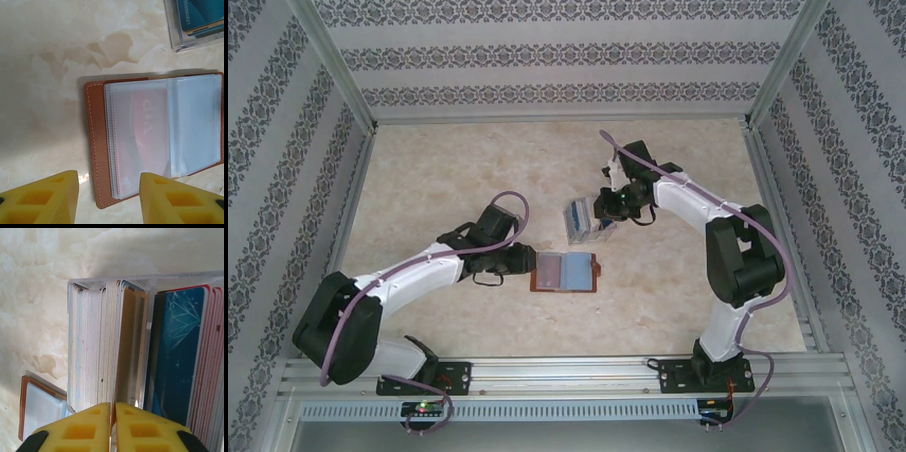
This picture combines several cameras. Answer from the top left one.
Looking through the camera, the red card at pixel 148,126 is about 0.16 m away.
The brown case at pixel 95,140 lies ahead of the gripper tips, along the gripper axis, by 0.05 m.
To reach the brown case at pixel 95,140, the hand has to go left.
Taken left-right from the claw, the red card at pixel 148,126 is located 0.03 m to the right.
